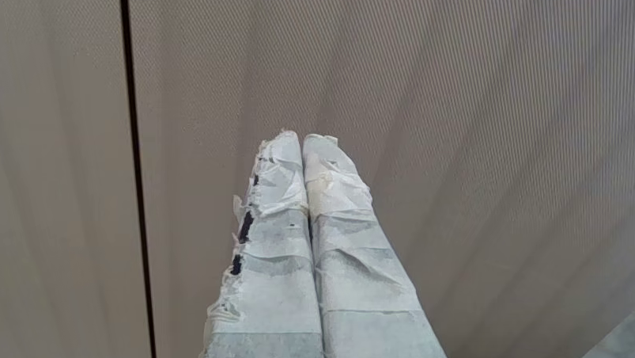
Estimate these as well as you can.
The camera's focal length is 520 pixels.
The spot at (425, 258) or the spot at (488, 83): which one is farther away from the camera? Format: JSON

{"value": "spot at (425, 258)"}

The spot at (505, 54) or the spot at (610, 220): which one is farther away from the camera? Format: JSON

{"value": "spot at (610, 220)"}

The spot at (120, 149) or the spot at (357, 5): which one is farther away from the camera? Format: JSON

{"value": "spot at (120, 149)"}

